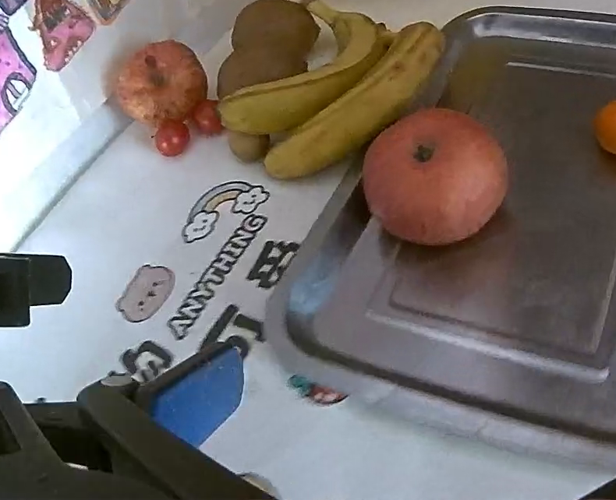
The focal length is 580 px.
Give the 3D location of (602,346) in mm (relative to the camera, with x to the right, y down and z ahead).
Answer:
(130, 46, 235)

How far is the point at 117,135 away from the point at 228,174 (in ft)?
0.423

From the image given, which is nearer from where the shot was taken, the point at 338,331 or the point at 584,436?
the point at 584,436

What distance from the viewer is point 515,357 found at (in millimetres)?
248

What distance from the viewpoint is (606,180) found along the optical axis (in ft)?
0.941

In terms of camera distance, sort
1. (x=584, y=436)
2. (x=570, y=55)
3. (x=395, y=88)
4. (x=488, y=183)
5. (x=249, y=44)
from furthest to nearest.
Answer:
(x=249, y=44) > (x=570, y=55) > (x=395, y=88) > (x=488, y=183) > (x=584, y=436)

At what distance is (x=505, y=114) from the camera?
1.118 ft

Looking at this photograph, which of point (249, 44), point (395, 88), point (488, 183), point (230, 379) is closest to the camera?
point (230, 379)

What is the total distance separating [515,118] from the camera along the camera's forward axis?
13.22 inches

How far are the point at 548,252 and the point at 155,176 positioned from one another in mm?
266

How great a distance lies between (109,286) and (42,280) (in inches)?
5.97

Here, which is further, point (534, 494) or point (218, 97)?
point (218, 97)

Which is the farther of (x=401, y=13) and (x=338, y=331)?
(x=401, y=13)

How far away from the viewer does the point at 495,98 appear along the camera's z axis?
35.1cm

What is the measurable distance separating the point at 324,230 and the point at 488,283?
0.294ft

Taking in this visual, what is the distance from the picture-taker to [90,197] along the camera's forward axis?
0.407m

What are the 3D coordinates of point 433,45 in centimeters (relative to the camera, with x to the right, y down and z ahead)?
(7.5, -12.6, 33.7)

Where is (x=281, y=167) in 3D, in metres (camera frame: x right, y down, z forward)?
(-0.017, -0.048, 0.345)

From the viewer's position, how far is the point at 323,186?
348 mm

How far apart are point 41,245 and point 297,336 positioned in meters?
0.222

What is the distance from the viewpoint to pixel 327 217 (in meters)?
0.315

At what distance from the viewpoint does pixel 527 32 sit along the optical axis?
37.9cm

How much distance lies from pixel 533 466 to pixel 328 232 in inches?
6.18
